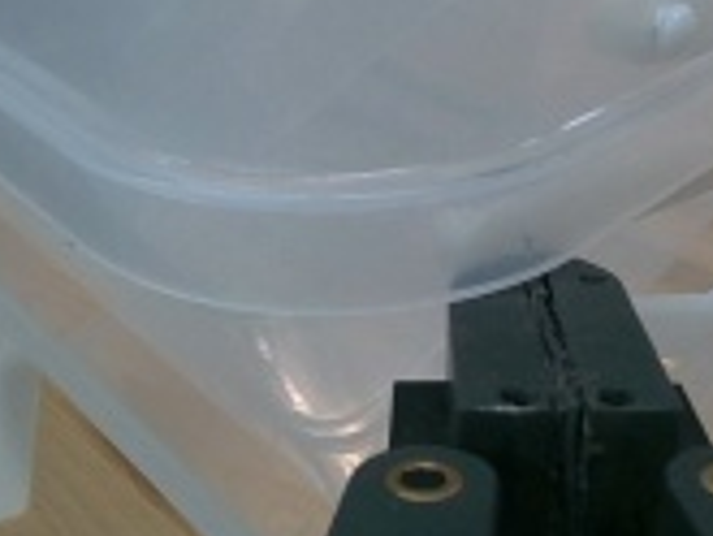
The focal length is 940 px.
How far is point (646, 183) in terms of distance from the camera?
0.117 m

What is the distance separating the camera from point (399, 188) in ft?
0.311

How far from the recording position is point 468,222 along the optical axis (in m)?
0.099

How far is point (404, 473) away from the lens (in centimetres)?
7.4

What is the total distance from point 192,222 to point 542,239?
4.0cm

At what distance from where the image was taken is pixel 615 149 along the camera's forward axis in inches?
4.30

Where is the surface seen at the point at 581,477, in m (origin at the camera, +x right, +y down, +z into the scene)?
(0.020, 0.018, 0.080)

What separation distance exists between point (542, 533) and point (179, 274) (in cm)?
4.9

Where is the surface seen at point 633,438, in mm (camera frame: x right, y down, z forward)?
(24, 15, 79)

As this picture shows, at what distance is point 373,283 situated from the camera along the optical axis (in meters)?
0.099

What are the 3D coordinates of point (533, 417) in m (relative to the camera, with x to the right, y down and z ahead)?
(0.016, 0.013, 0.080)

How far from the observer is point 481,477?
7.2 centimetres

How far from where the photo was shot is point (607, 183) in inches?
4.37

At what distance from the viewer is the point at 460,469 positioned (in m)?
0.074
